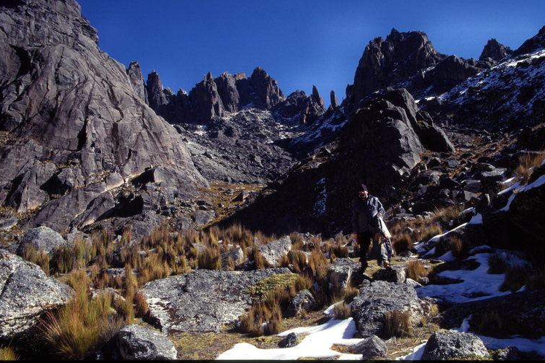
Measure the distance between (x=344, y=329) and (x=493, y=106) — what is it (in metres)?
50.2

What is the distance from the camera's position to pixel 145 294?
17.8ft

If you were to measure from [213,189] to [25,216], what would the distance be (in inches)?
756

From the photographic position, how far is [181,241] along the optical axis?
1015cm

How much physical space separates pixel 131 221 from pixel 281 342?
898 inches

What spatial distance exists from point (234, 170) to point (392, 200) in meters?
45.2

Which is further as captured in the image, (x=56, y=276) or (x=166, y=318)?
(x=56, y=276)

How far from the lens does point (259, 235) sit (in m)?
12.3

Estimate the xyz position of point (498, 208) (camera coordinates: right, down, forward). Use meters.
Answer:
(5.15, 0.62, 6.42)

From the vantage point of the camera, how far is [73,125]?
30532 millimetres

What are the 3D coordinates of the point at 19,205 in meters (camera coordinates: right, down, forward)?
(-21.09, 1.98, 24.13)

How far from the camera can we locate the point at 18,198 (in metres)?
24.4

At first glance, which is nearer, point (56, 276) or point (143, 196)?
point (56, 276)

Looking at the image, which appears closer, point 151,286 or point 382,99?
point 151,286

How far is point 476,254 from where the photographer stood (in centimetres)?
609

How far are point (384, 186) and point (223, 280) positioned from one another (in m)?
17.5

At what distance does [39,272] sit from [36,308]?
709 mm

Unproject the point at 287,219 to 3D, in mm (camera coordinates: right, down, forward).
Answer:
(1231, 3070, 23307)

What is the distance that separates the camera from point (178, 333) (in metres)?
4.32

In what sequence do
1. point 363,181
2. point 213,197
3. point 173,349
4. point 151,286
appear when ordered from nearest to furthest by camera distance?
point 173,349 < point 151,286 < point 363,181 < point 213,197

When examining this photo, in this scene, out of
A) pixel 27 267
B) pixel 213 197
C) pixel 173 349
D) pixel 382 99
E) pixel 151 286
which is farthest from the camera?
pixel 213 197

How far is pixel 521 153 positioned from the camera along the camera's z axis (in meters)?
13.0

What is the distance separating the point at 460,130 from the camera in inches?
1368
